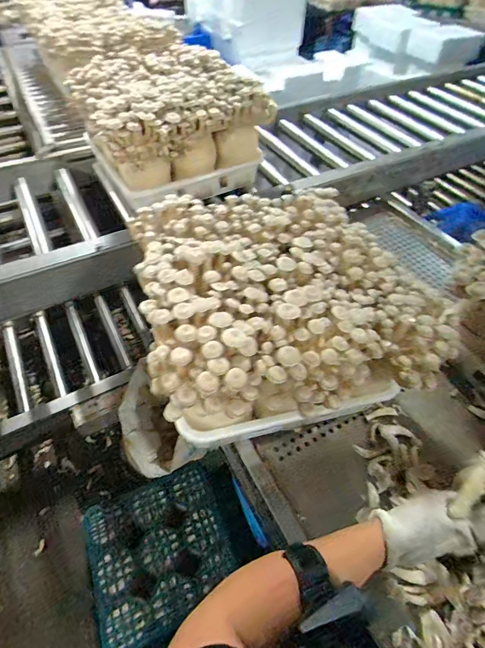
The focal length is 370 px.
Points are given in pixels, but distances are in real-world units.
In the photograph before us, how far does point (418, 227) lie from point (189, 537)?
1.315 metres

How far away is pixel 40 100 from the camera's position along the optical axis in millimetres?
1881

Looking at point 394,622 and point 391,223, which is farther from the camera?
point 391,223

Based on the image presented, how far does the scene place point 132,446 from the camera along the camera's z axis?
1.179 meters

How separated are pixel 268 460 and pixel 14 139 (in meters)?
2.520

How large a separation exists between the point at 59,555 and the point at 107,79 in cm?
169.2

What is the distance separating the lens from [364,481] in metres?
0.694

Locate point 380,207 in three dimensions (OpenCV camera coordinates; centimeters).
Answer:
(55.8, -46.8, 148.4)

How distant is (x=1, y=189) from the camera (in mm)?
1339

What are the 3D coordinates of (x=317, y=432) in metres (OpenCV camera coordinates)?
(0.155, 0.223, 0.760)

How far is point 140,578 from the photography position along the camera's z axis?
3.749ft

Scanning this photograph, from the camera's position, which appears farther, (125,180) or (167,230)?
(125,180)

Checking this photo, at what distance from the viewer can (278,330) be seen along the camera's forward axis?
531 mm

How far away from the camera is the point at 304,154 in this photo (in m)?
1.642

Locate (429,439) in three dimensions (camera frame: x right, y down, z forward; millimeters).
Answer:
(401, 247, 789)

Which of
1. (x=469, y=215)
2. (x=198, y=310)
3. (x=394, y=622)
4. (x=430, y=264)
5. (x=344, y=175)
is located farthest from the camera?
(x=469, y=215)

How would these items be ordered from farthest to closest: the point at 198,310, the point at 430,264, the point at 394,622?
the point at 430,264 → the point at 394,622 → the point at 198,310

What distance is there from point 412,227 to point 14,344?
5.489 ft

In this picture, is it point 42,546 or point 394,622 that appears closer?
point 394,622

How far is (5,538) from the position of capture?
1.434 meters

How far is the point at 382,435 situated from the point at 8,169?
1468mm

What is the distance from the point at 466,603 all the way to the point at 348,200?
4.327 feet

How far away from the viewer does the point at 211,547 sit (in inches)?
47.56
